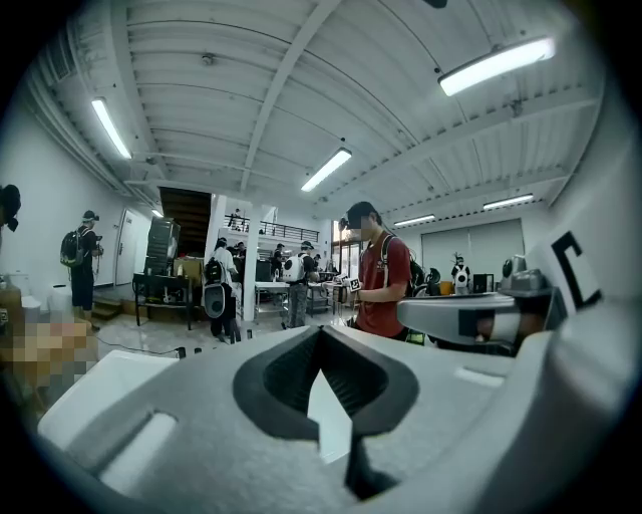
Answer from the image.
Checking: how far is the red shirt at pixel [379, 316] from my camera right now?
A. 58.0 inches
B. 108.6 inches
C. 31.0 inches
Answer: C
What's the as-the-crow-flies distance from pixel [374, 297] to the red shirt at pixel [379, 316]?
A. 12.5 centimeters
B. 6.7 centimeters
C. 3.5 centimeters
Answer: A
